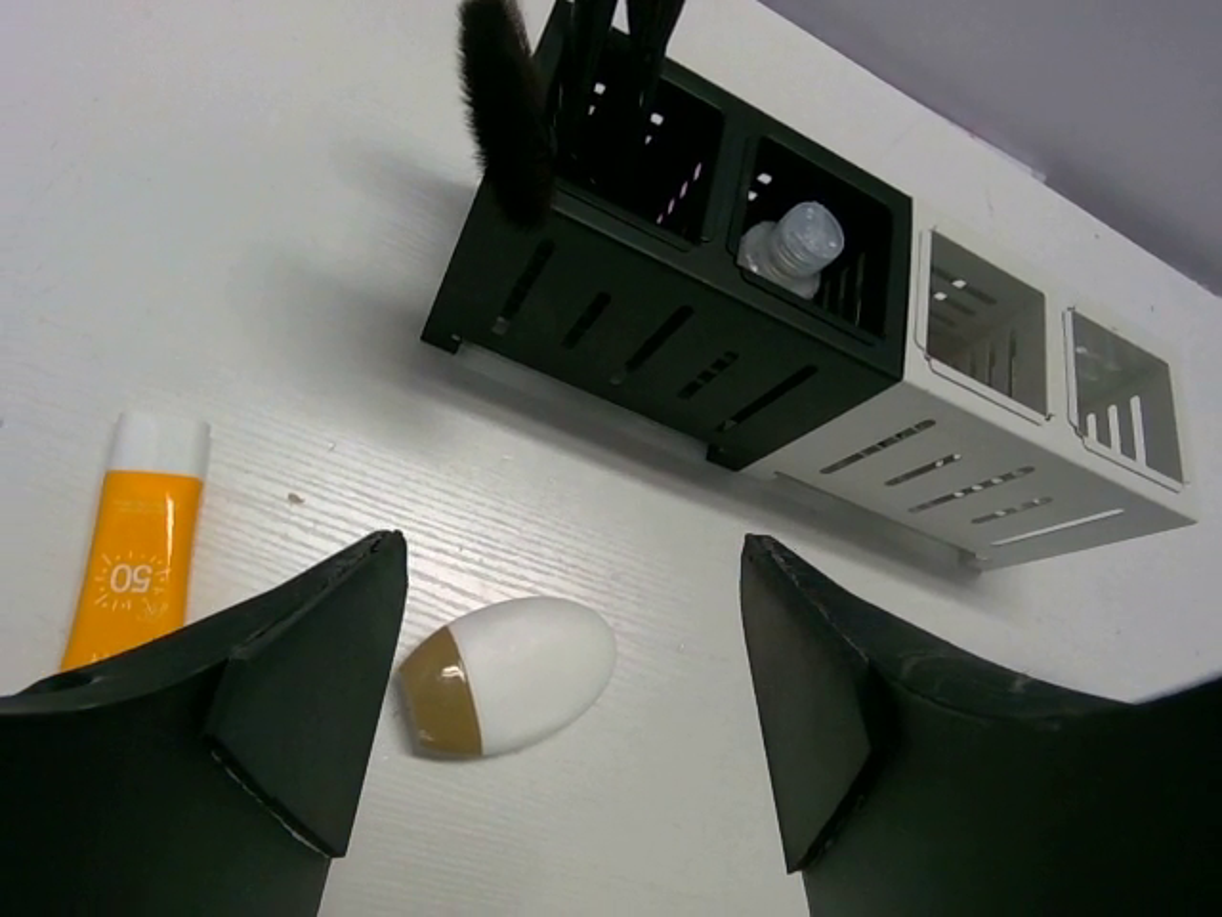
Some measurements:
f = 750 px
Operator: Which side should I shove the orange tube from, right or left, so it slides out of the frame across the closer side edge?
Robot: right
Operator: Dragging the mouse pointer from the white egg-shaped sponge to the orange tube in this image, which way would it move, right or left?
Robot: left
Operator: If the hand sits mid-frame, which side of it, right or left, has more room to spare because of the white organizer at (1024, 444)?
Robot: left
